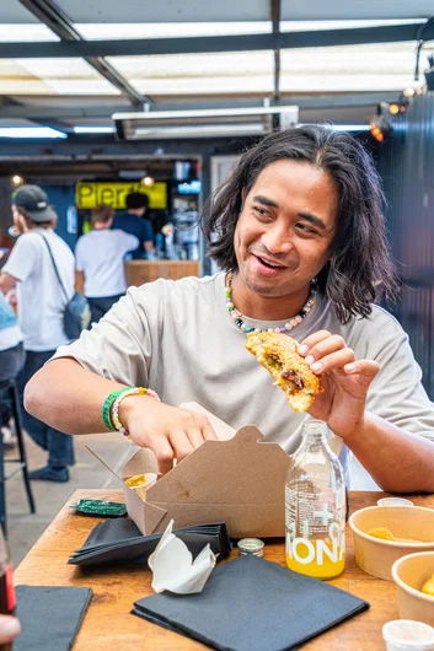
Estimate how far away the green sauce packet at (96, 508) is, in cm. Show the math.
Edge pixels: (71, 506), (127, 512)
Physical size ≈ 12.2 cm
Apparent size = √((127 − 71)² + (512 − 506)²) = 56 px
Focal length ≈ 700 px
Depth = focal length × physical size / apparent size = 700 × 12.2 / 56 = 152.5 cm
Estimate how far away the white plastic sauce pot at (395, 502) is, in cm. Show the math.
Edge pixels: (377, 501), (413, 502)
Physical size ≈ 7.9 cm
Apparent size = √((413 − 377)² + (502 − 501)²) = 36 px
Depth = focal length × physical size / apparent size = 700 × 7.9 / 36 = 153.6 cm
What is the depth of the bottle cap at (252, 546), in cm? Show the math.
Edge pixels: (237, 546), (264, 546)
Physical size ≈ 5.0 cm
Apparent size = 264 − 237 = 27 px
Depth = focal length × physical size / apparent size = 700 × 5.0 / 27 = 129.6 cm
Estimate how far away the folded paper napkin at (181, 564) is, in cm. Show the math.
Edge pixels: (172, 519), (200, 592)
Physical size ≈ 12.4 cm
Apparent size = √((200 − 172)² + (592 − 519)²) = 78 px
Depth = focal length × physical size / apparent size = 700 × 12.4 / 78 = 111.3 cm
